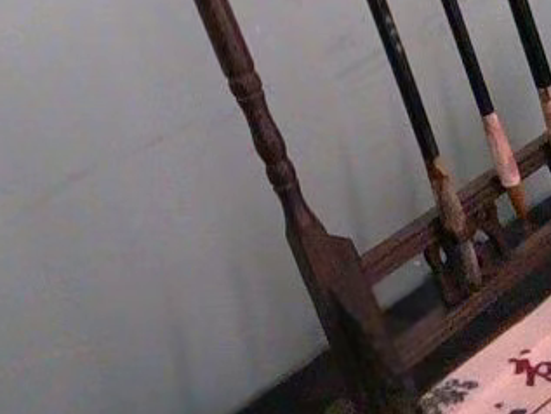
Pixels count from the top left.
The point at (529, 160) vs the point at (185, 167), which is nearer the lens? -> the point at (529, 160)
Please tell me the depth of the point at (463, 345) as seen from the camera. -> 32.2 cm
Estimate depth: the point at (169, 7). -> 36.7 cm
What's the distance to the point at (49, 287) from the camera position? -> 38.2 cm
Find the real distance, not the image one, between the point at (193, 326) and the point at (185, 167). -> 10.0 cm
